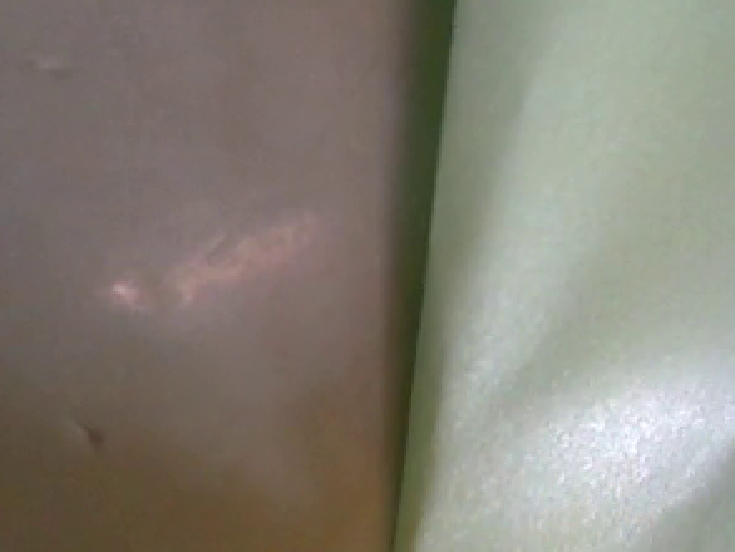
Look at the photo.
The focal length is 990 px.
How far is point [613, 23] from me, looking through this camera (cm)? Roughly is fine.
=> Around 8 cm.
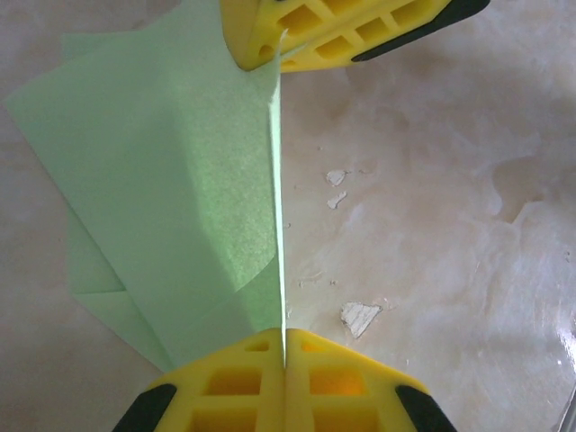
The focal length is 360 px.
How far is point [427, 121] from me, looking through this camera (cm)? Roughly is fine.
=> Around 17 cm.
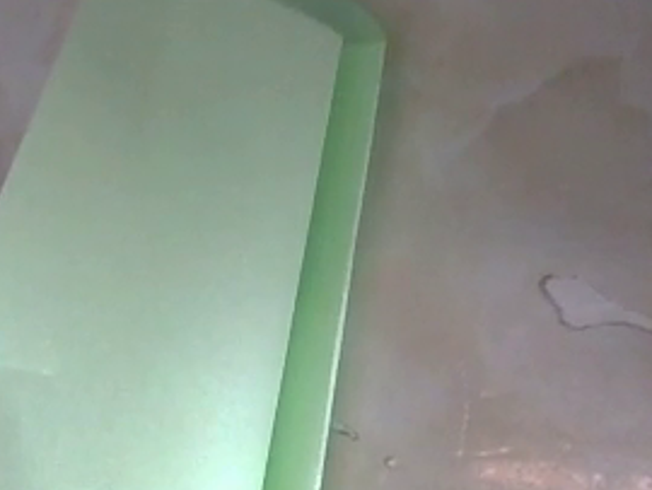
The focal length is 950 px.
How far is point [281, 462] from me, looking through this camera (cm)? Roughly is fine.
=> Around 16 cm.
